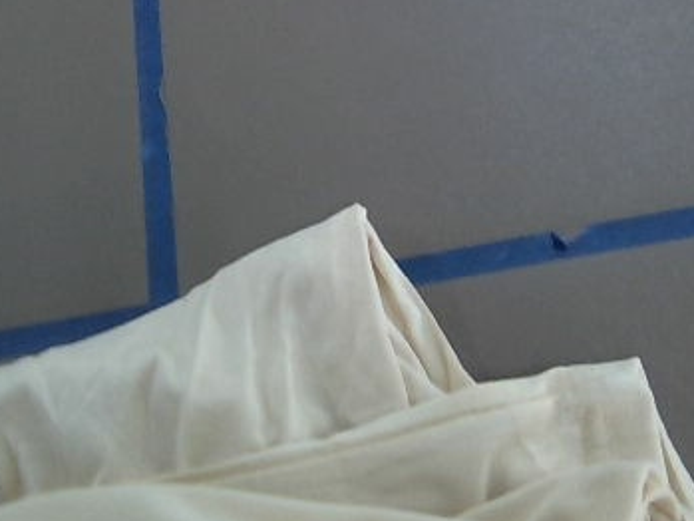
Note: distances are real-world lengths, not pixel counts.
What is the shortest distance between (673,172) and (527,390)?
89 millimetres

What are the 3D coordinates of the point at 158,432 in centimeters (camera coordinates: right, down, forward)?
(-5.3, 4.8, 26.7)

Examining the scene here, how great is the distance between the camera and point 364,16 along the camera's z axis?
329mm

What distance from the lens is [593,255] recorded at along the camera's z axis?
0.936 feet

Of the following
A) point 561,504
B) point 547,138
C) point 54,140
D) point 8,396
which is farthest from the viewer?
point 54,140

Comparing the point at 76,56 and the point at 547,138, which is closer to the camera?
the point at 547,138

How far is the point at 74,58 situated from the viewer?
13.48 inches

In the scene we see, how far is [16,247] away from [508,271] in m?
0.17

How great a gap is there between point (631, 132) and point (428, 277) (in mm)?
83

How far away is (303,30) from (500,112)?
80mm

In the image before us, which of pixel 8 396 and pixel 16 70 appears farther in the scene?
pixel 16 70

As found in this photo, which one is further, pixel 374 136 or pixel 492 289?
pixel 374 136

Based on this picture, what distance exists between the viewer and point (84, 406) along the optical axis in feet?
0.88

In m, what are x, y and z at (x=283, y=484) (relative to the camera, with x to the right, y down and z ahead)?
(-0.017, 0.061, 0.260)

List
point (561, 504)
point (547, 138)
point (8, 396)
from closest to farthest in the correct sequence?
point (561, 504)
point (8, 396)
point (547, 138)

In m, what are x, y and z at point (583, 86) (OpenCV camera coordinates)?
(0.080, -0.059, 0.306)

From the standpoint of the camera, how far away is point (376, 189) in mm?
305

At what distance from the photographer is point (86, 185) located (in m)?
0.32

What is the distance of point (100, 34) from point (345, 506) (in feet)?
0.65

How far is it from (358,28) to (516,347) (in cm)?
12.9

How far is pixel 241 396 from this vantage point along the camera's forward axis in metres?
0.27

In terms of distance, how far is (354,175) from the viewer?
30.8 cm

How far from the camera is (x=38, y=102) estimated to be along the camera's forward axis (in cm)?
33.8
